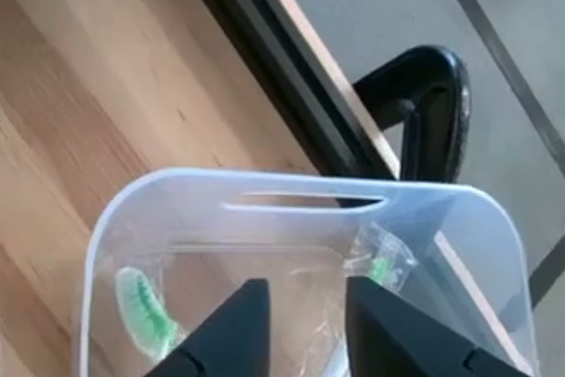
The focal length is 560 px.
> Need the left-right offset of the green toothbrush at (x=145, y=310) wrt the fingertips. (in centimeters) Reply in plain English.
The horizontal offset in the image from the tool tip to the green toothbrush at (x=145, y=310) is 5.0 centimeters left.
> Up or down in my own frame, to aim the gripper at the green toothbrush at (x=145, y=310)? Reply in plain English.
In the end effector's frame, pointing straight at the green toothbrush at (x=145, y=310) requires the gripper to move down.
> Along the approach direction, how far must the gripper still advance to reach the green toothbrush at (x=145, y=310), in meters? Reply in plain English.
Only counting the approach direction, the green toothbrush at (x=145, y=310) is forward of the fingertip plane by 0.068 meters.
